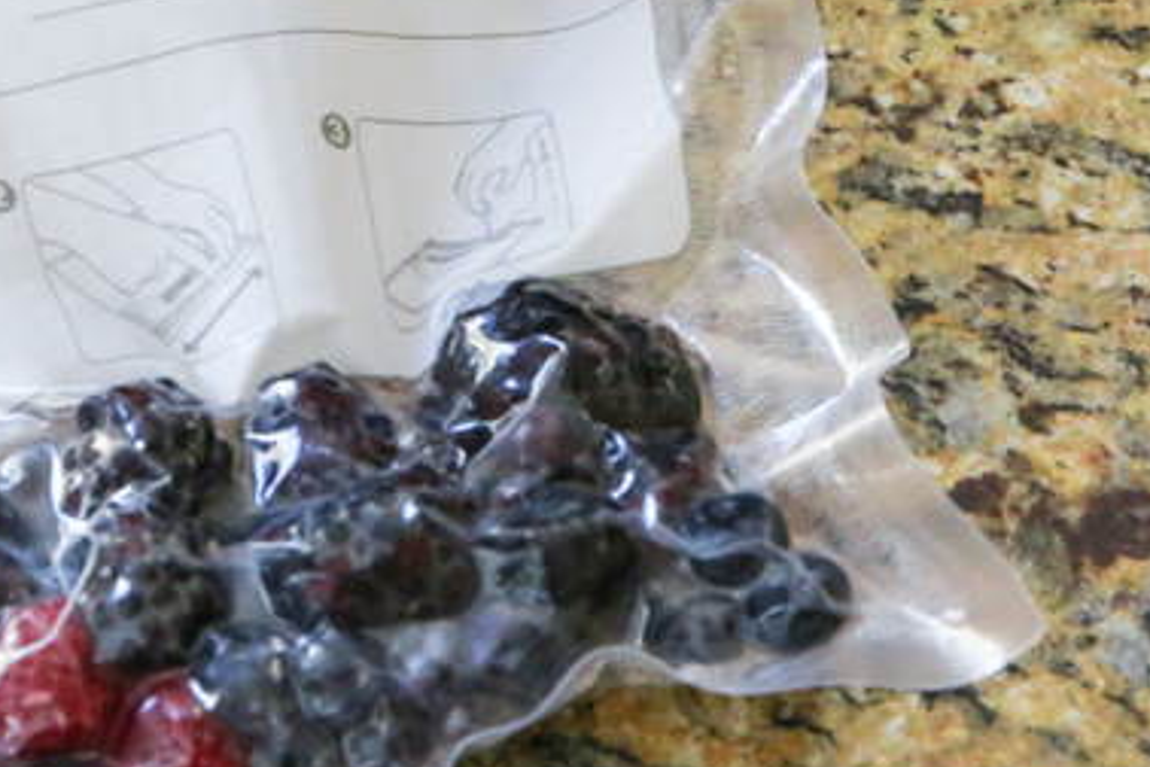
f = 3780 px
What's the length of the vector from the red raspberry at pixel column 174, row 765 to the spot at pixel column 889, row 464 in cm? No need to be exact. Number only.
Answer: 10
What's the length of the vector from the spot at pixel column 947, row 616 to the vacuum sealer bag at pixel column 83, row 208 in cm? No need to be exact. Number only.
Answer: 12
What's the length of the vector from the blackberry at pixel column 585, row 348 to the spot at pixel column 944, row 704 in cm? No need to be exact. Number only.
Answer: 6
